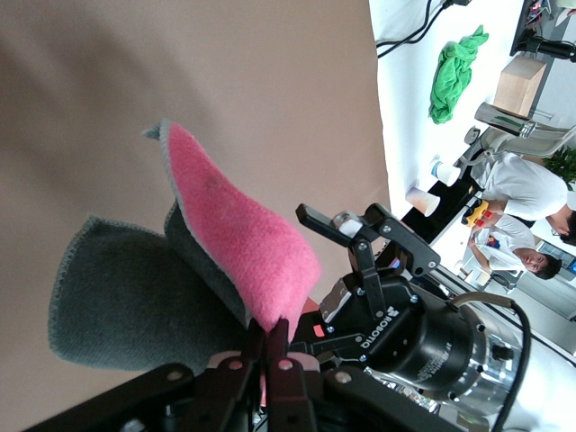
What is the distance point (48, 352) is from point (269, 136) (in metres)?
0.47

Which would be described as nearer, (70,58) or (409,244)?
(409,244)

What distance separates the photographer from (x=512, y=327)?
0.30 metres

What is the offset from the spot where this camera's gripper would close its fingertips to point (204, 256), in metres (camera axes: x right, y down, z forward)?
(-0.033, -0.044, 0.012)

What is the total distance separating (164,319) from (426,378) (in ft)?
0.68

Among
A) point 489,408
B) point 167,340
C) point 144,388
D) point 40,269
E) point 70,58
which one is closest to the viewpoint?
point 144,388

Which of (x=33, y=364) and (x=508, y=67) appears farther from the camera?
(x=508, y=67)

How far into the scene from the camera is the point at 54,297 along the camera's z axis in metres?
0.18

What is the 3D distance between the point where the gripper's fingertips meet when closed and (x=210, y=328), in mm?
44

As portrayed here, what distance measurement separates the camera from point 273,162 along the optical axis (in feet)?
2.05

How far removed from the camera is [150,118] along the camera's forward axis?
0.43 m

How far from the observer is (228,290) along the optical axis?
6.69 inches

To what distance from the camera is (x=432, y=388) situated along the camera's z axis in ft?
0.91

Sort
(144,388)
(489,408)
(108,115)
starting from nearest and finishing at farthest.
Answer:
(144,388)
(489,408)
(108,115)

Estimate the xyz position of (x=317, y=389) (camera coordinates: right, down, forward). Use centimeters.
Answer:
(0.8, 5.4, 11.1)

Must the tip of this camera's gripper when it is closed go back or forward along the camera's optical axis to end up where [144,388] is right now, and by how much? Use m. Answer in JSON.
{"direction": "back", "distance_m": 0.061}

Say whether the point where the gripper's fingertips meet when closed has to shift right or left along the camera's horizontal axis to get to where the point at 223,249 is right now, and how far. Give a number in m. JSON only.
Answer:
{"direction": "left", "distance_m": 0.019}

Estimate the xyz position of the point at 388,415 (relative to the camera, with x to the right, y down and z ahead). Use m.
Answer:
(0.026, 0.052, 0.092)

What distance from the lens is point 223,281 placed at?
170 mm

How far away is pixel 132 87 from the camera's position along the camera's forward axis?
39.8 cm

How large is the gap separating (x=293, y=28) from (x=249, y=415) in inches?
20.36

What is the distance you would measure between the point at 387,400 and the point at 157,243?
0.16 meters

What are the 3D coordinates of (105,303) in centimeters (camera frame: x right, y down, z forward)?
(-9.6, 4.4, 18.0)

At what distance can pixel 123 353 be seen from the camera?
185 mm

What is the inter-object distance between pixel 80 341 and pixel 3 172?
287 millimetres

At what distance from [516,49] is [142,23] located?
3.987 feet

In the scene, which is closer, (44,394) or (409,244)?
(409,244)
